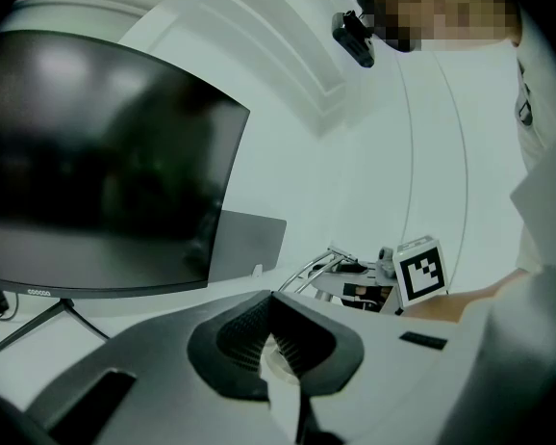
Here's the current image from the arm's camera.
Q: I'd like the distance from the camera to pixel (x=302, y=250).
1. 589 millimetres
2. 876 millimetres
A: 2
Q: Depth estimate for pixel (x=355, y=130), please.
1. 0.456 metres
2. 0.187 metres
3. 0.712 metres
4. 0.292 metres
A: 3
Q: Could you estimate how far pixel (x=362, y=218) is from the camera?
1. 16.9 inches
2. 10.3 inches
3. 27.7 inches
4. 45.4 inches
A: 3
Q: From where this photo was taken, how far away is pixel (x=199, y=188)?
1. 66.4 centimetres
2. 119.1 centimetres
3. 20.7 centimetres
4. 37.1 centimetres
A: 3
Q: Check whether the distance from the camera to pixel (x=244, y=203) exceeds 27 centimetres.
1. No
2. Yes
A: 2
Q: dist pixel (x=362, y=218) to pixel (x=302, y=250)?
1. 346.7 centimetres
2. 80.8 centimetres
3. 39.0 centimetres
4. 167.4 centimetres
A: 3
